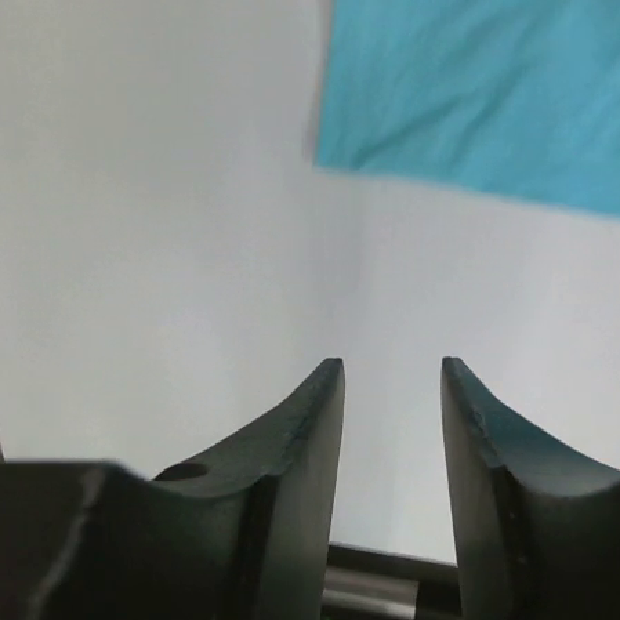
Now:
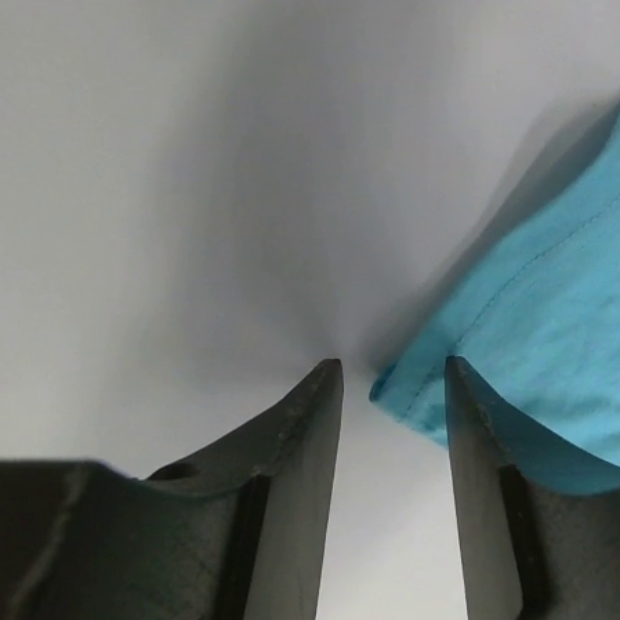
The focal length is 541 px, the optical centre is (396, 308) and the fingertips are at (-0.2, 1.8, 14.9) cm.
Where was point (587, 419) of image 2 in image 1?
[449, 116]
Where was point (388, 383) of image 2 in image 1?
[320, 145]
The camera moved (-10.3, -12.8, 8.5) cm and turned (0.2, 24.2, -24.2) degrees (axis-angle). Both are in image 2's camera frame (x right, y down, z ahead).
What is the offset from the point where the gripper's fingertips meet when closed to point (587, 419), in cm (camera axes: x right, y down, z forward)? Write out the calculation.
Same point in image 1: (449, 116)
Lens distortion: small
With the camera's turn undone = (449, 116) rotated by (-0.2, -24.2, 24.2) degrees = (299, 105)
Shift in y = 105 - 419 = -314 px
Pixels from centre = 105 - 308 = -203 px
Depth = (focal length × move down - pixels from centre × move ahead) / shift = (541 × (-12.8) - (-203) × 8.5) / (-314) = (-6924.8 - (-1725.5)) / (-314) = -5199.3 / (-314) = 16.6 cm
Right of the camera = (x - centre x) × depth / focal length = (587 - 396) × 16.6 / 541 = 5.9 cm
Down from the camera = (y - centre y) × depth / focal length = (419 - 308) × 16.6 / 541 = 3.4 cm
From the fingertips = (right, down, depth) - fingertips = (5.9, 3.4, 16.6) - (-0.2, 1.8, 14.9) = (6.1, 1.6, 1.7) cm
Between the fingers? no
